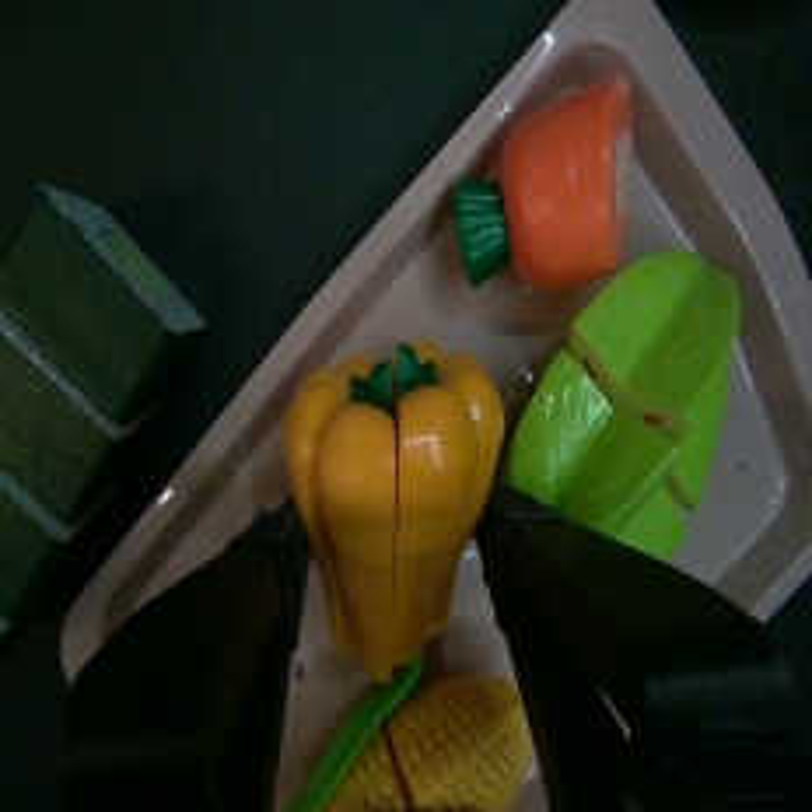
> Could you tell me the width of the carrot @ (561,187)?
I'd say 2.7 cm.
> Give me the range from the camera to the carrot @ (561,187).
Its depth is about 11.9 cm.
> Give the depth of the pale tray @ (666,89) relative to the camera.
It's roughly 13.8 cm from the lens.
